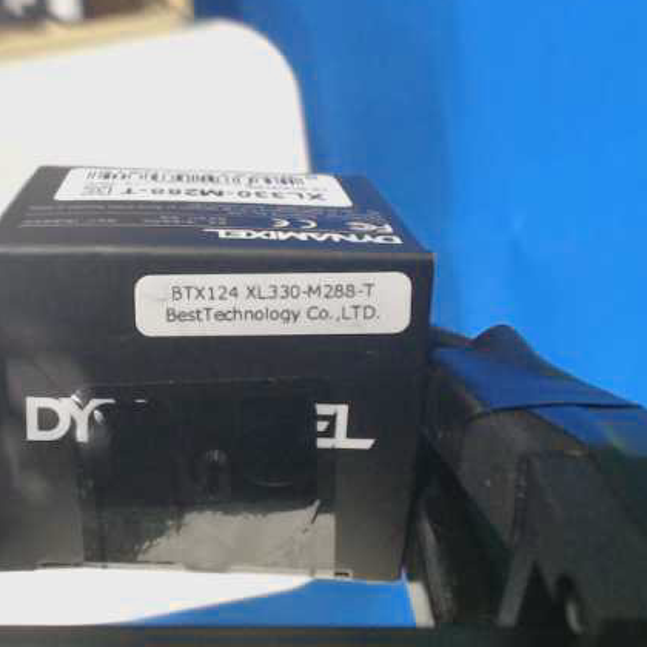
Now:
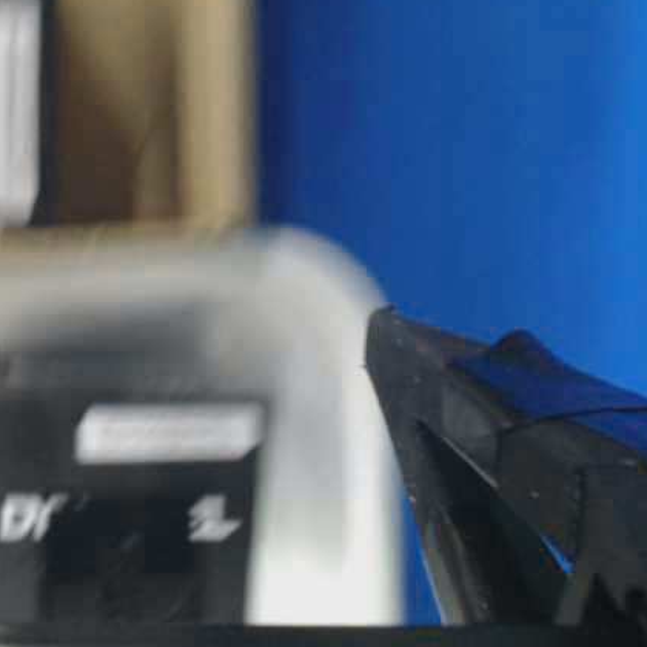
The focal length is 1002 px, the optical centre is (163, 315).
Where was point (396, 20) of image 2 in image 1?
out of view
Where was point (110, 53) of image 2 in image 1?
out of view
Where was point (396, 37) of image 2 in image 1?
out of view
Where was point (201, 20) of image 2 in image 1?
out of view
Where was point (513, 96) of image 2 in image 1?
out of view
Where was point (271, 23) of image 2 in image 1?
out of view
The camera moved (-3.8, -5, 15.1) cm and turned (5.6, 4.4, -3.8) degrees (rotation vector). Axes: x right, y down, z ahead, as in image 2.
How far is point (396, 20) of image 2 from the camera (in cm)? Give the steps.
In image 1: out of view, so can't triangulate
Depth ≈ 25.1 cm
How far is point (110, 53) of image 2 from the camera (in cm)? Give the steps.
In image 1: out of view, so can't triangulate
Depth ≈ 24.0 cm
